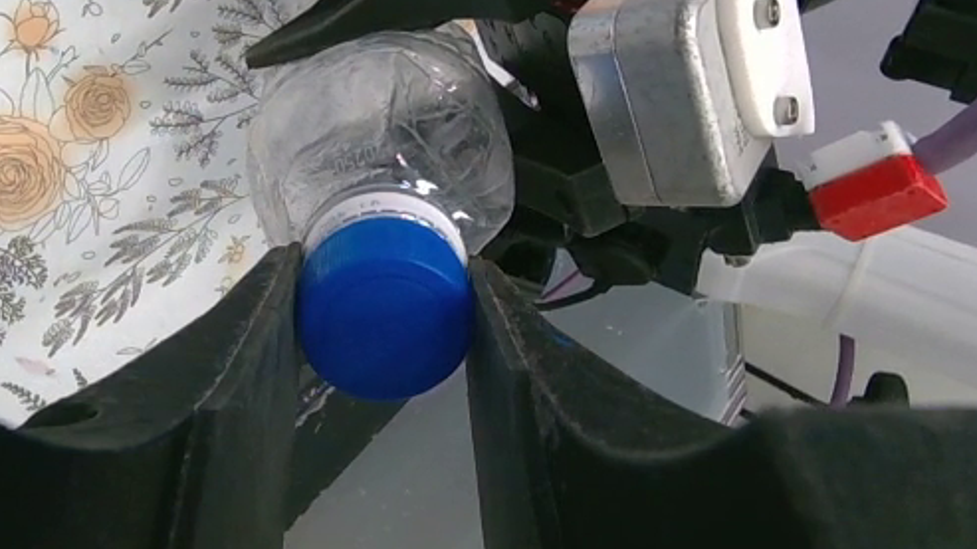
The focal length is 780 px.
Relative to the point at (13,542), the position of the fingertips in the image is higher.
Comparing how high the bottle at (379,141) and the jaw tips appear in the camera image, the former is higher.
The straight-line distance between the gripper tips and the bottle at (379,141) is 1.4 in.
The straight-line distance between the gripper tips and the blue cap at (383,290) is 0.8 in.
